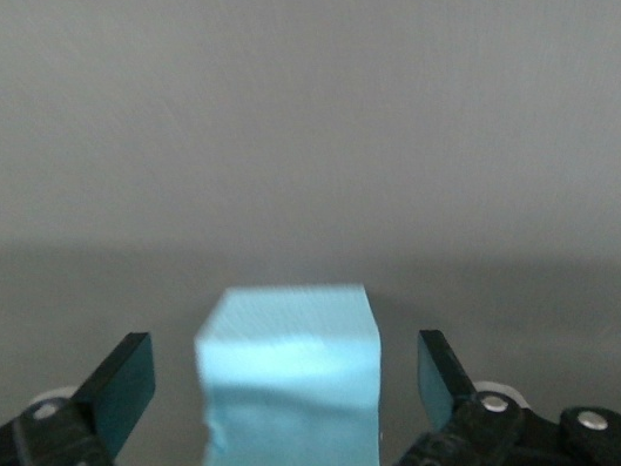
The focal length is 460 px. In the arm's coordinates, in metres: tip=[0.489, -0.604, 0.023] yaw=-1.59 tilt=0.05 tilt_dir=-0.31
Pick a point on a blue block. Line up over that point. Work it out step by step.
Blue block: pixel (290, 372)
Spot straight below the gripper: (287, 361)
Error right in the picture ≈ 0.002 m
Error up in the picture ≈ -0.002 m
Picture right, in the arm's axes = (cos(yaw), sin(yaw)) = (cos(-1.59), sin(-1.59)) = (-0.019, -1.000)
Picture up, in the arm's axes = (-sin(yaw), cos(yaw)) = (1.000, -0.019)
Move = error right × picture right + error up × picture up = 0.002 × (-0.019, -1.000) + (-0.002) × (1.000, -0.019) = (-0.002, -0.002) m
Goal = tip + move = (0.489, -0.604) + (-0.002, -0.002) = (0.487, -0.606) m
Distance to move = √((-0.002)² + (-0.002)²) = 0.003 m
Lined up to begin with (within 0.02 m)? 0.003 < 0.02, so yes
